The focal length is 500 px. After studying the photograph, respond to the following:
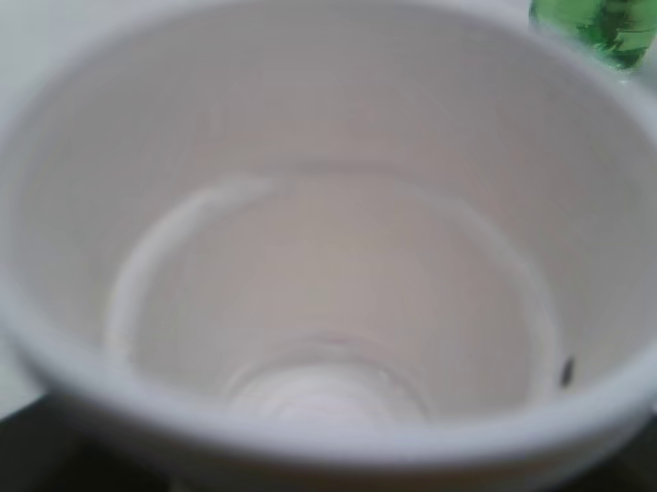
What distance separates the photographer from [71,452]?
62 mm

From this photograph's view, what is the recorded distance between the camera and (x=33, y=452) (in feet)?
0.203

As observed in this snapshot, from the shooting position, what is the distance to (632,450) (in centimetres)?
6.1

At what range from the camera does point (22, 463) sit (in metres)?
0.059

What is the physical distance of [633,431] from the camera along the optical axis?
6.8cm

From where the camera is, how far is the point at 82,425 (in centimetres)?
6.9

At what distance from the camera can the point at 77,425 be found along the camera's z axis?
6.9 centimetres

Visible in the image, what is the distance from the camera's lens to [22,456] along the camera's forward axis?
0.061 meters
